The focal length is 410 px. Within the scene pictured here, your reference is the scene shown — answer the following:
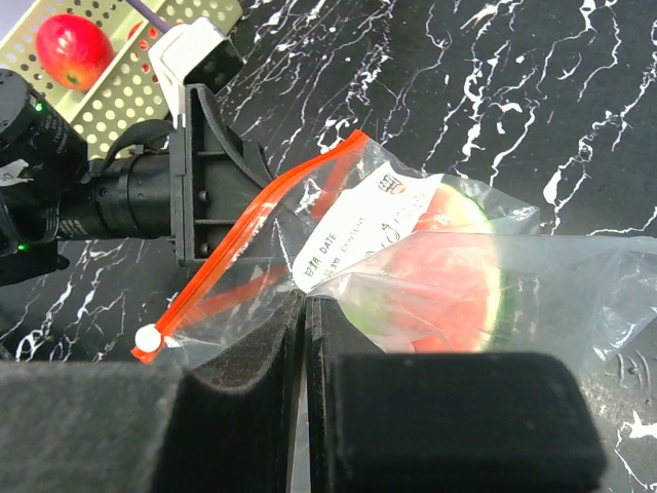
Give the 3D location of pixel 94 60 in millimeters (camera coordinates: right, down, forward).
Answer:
(-273, -221, 465)

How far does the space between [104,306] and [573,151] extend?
0.422 metres

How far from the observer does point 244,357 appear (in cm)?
8.6

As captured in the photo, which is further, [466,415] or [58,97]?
[58,97]

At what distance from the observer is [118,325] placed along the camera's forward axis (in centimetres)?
37.0

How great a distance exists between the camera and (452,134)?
1.072ft

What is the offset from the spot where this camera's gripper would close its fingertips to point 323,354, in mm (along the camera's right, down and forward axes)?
(7, 6, -62)

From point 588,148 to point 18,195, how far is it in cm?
37.3

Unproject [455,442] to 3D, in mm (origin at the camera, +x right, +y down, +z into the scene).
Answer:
(9, 14, 30)

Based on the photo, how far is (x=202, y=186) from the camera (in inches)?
9.06

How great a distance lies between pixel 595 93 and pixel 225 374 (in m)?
0.344

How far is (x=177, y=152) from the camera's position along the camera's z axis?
0.229 metres

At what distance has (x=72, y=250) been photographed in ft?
1.395

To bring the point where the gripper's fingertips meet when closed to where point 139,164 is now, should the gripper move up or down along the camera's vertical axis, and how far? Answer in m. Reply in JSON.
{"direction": "up", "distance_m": 0.072}

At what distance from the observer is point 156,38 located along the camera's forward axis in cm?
39.4

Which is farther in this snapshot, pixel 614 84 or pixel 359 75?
pixel 359 75

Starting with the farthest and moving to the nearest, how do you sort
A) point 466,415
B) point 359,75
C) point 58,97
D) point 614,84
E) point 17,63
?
1. point 58,97
2. point 17,63
3. point 359,75
4. point 614,84
5. point 466,415

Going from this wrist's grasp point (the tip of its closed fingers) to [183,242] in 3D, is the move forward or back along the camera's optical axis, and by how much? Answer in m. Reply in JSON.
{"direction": "forward", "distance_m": 0.070}

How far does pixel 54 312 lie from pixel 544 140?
0.471 meters

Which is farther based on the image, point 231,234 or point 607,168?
point 607,168

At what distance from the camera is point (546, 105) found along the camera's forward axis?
0.309 metres

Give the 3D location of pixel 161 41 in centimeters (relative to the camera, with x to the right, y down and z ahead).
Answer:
(-10.5, -13.0, 25.0)

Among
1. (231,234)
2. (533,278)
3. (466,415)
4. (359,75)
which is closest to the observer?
(466,415)

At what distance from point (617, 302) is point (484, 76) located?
0.669 ft

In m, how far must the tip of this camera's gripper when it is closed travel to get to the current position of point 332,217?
0.073

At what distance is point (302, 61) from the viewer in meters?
0.410

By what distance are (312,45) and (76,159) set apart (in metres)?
0.270
